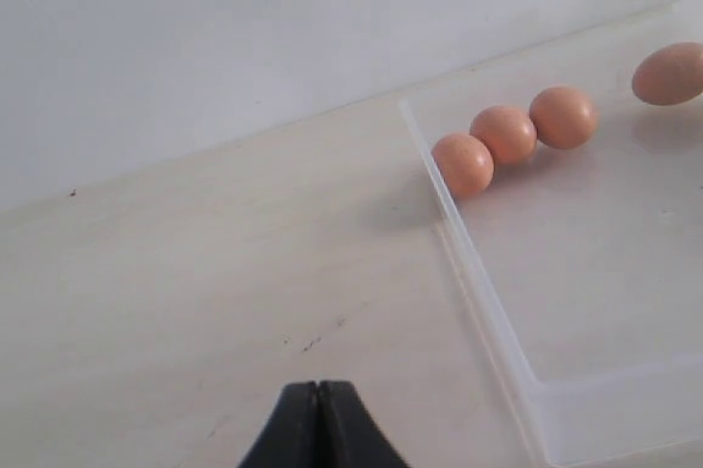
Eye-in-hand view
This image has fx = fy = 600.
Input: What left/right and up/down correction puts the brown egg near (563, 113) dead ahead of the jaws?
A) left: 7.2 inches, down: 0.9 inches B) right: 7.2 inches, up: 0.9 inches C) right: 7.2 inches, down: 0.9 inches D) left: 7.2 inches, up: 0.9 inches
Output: B
